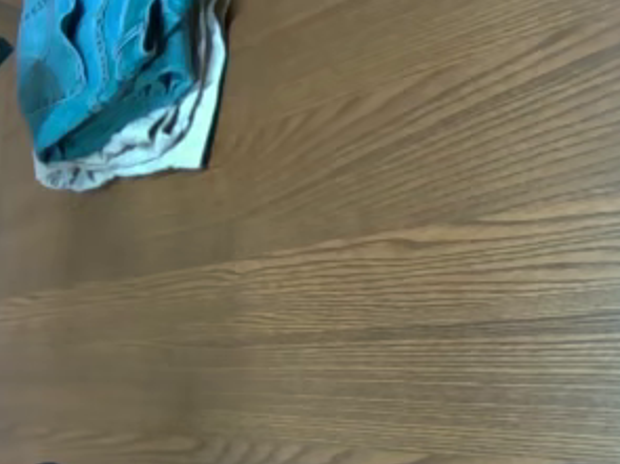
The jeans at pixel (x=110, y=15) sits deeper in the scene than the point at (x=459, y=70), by 21.6 centimeters.
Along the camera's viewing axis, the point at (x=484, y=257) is 46.1 centimeters out.
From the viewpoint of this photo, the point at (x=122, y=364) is 74.8 centimeters away.
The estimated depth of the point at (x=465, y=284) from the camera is 46.8 centimeters.
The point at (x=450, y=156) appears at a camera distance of 49.4 centimeters.
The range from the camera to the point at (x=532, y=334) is 42.7 centimeters.
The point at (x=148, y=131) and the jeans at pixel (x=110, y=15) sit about 12.1 centimeters from each other.
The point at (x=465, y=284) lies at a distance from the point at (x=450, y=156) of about 9.6 centimeters.
